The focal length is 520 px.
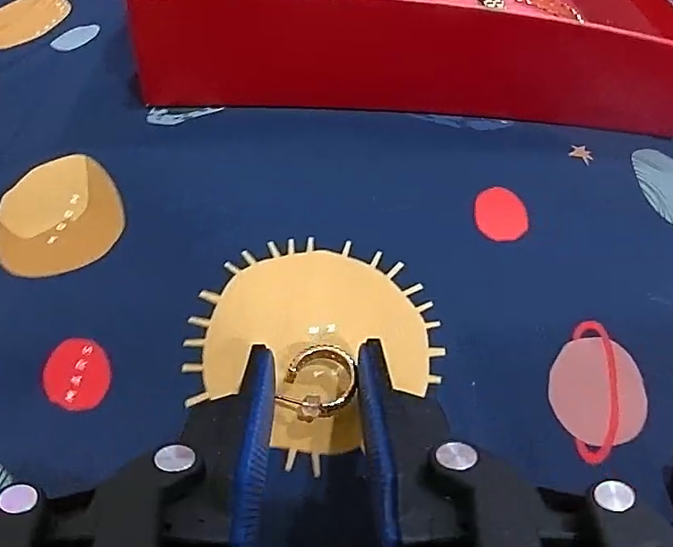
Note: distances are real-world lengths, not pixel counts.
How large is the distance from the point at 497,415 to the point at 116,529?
0.330 feet

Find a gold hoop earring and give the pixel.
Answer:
(324, 390)

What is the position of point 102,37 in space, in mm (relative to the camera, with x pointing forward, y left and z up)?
(210, 110, 110)

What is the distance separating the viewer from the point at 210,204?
16.1 centimetres

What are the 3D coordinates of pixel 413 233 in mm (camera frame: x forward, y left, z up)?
(163, -24, 12)

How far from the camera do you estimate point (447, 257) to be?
160mm

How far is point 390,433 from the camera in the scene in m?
0.089

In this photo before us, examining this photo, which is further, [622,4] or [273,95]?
[622,4]

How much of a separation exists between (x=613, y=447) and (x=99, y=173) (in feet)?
0.603

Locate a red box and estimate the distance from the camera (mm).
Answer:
(398,78), 177 mm

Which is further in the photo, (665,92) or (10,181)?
(665,92)

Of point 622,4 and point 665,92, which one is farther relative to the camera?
point 622,4

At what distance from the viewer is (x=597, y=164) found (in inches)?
7.37

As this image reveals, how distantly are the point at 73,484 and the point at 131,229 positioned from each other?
0.079 meters

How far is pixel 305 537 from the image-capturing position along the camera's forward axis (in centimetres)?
11.0

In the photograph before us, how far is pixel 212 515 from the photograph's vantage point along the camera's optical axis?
2.92 inches

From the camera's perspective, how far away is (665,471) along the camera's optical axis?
0.406 feet

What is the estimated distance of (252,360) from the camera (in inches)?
4.57

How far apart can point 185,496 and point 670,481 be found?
0.434ft
